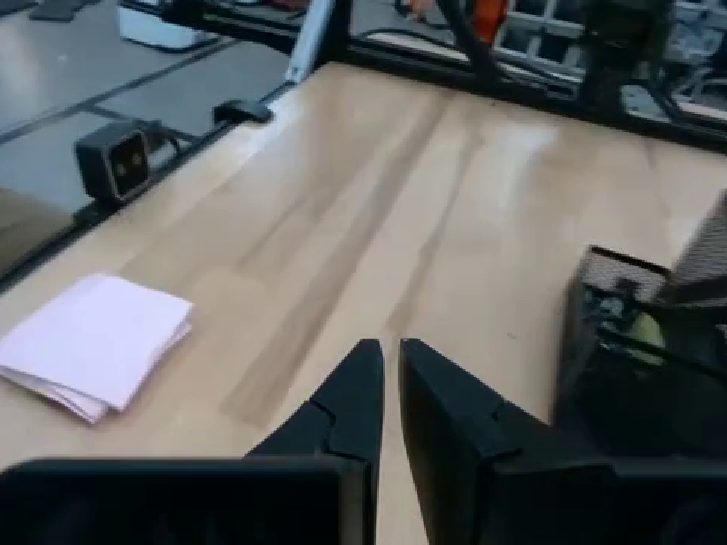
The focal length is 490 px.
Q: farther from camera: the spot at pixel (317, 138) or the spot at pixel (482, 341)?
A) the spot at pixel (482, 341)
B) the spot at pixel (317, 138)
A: B
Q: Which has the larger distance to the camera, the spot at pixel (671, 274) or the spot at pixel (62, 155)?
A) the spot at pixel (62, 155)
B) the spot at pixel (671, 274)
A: A
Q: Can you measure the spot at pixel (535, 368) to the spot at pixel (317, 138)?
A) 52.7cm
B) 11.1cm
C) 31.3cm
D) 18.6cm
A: C
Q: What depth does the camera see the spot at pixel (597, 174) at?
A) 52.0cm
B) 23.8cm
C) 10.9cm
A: A
